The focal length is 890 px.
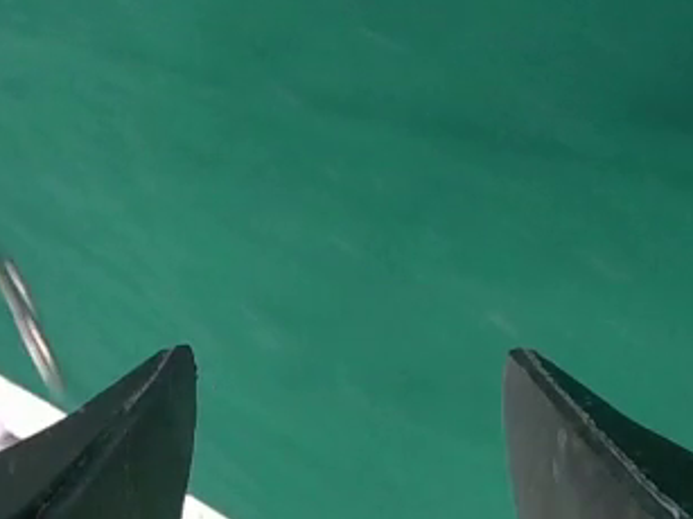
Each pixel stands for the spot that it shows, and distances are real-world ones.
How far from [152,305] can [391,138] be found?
0.647 ft

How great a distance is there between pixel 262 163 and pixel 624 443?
0.180 metres

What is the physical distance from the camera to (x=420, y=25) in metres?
0.193

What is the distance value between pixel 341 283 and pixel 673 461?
0.186 metres

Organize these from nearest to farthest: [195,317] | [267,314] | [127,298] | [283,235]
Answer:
[283,235] < [267,314] < [195,317] < [127,298]

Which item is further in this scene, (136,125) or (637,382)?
(136,125)

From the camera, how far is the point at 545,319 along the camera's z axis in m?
0.227

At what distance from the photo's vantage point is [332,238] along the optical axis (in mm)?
265

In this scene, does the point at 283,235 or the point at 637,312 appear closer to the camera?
the point at 637,312

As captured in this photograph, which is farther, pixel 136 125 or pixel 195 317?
pixel 195 317

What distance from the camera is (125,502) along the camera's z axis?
0.347ft

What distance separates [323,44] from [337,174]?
4.1 cm

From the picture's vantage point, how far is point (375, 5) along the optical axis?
7.78 inches

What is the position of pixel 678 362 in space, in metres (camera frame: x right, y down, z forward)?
(0.078, 0.024, 0.206)

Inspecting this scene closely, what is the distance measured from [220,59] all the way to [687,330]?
0.462ft

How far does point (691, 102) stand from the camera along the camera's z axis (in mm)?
163

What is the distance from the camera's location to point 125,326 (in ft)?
1.385

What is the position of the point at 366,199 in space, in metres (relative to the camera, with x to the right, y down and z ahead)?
(0.006, -0.016, 0.244)

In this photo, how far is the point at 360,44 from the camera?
20.8 centimetres

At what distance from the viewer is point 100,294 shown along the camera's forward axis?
416mm

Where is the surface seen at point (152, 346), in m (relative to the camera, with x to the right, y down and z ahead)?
(-0.091, 0.041, 0.417)

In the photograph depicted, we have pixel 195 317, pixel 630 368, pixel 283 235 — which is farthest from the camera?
pixel 195 317

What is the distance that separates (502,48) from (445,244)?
6.5 centimetres
